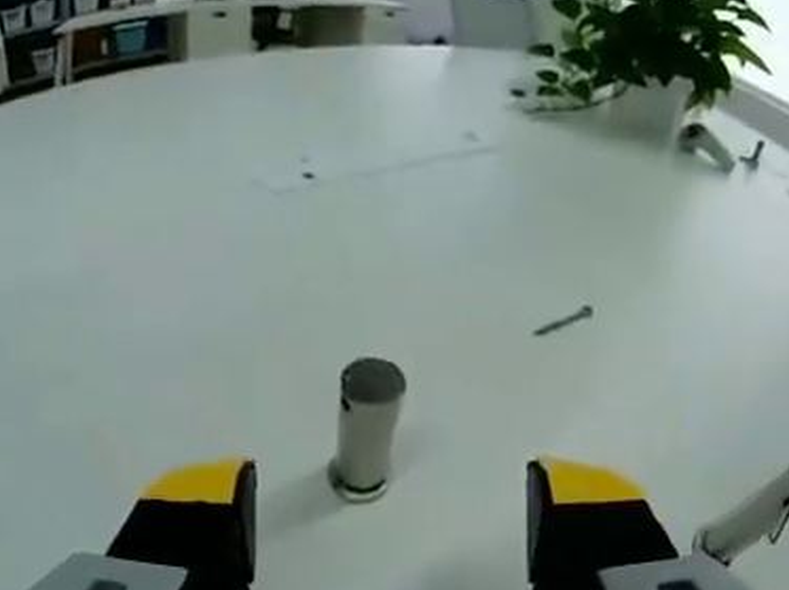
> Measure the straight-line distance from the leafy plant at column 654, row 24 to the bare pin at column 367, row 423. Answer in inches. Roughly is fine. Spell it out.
thirty-two inches
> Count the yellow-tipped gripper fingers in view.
Two
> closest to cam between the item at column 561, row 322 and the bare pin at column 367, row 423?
the bare pin
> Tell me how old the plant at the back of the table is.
Can't tell its age from the photo
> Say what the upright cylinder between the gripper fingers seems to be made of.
Metal, by the look of it
